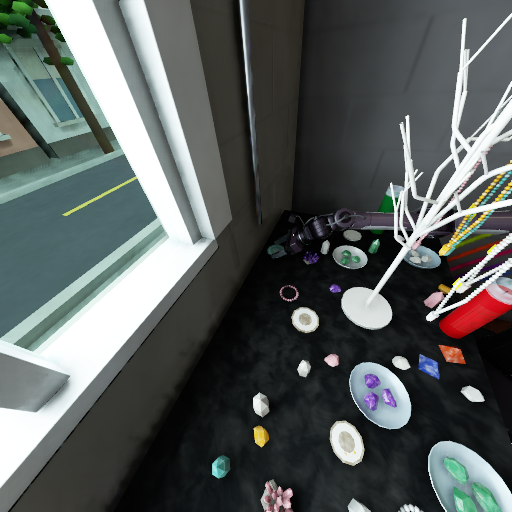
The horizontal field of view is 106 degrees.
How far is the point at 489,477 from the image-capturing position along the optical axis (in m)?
0.362

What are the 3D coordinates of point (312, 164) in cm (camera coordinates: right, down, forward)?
(32.6, -52.9, 109.7)

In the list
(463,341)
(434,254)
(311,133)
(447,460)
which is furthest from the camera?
(311,133)

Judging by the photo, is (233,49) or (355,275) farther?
(355,275)

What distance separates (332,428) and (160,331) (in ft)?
1.401

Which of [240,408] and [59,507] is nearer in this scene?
[59,507]

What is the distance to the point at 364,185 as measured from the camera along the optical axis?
1.065 m

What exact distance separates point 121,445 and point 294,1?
52.06 inches

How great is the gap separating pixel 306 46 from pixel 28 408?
131.9 cm

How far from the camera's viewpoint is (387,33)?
2.279 feet

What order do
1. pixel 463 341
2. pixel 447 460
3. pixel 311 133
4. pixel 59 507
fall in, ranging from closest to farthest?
pixel 59 507 < pixel 447 460 < pixel 463 341 < pixel 311 133

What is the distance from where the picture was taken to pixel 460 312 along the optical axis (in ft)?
1.657

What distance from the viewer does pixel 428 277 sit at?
696 millimetres

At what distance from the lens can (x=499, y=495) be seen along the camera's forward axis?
34.8 cm

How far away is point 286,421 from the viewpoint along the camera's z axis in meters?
0.447

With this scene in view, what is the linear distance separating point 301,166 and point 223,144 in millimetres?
797

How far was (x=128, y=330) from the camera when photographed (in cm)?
34.9

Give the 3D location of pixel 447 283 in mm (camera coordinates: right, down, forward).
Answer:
(679, 97, 673)

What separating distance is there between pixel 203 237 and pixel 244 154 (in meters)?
0.277

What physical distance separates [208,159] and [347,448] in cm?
67.3

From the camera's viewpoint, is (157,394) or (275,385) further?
(275,385)

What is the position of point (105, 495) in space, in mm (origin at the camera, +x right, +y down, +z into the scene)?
(-294, 467, 370)

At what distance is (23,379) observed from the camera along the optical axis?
0.249m
